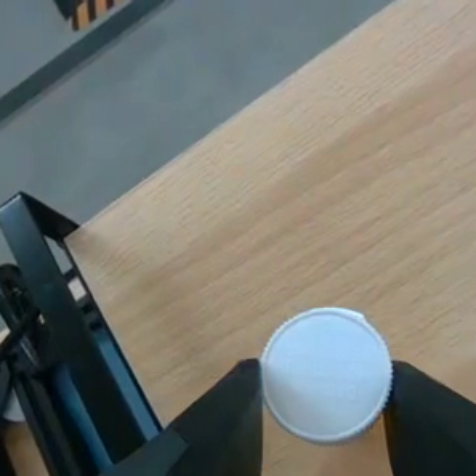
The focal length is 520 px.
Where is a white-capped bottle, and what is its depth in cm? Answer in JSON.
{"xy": [324, 374], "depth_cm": 10.1}
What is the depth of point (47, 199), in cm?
137.6
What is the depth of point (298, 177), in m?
0.18
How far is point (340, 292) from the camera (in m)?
0.17
